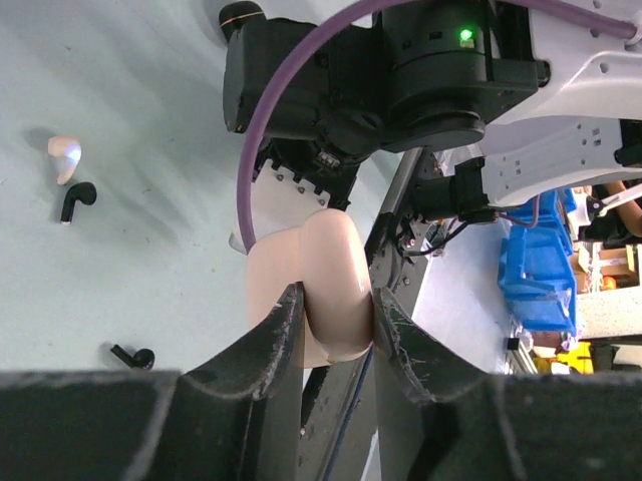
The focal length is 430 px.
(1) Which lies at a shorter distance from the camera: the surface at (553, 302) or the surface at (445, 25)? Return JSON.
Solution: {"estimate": "surface at (445, 25)"}
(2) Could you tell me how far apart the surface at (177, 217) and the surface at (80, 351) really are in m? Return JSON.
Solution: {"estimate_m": 0.119}
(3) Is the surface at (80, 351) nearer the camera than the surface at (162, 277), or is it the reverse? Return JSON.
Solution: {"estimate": "surface at (80, 351)"}
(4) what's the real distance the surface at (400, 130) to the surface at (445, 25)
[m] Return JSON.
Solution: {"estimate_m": 0.057}
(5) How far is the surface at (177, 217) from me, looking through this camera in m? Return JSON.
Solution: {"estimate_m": 0.356}
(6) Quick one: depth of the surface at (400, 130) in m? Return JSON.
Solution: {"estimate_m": 0.236}
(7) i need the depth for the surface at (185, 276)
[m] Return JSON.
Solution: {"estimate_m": 0.356}
